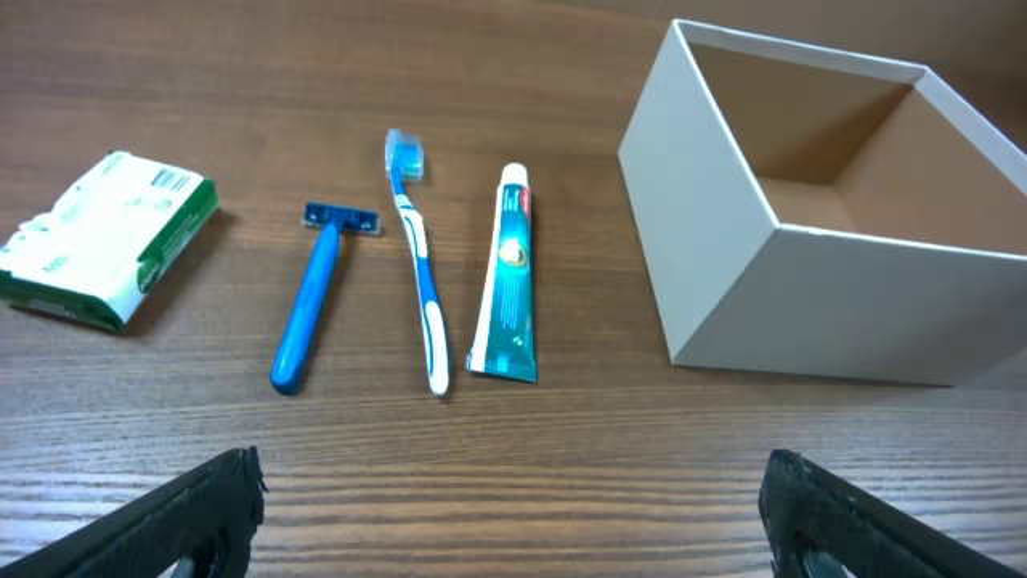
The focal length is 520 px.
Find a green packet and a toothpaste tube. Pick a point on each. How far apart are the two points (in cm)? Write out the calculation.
Green packet: at (87, 257), depth: about 22.6 cm
Toothpaste tube: at (501, 355), depth: about 25.5 cm
Offset across the image: about 18.6 cm
Depth offset = 25.5 - 22.6 = 2.9 cm
Total distance = sqrt(offset across the image^2 + depth offset^2) = sqrt(18.6^2 + 2.9^2) = 18.8 cm
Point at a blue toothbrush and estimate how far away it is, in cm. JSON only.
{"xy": [405, 153], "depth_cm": 33.4}
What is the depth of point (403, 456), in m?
0.223
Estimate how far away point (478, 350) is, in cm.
25.4
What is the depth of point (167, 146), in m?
0.314
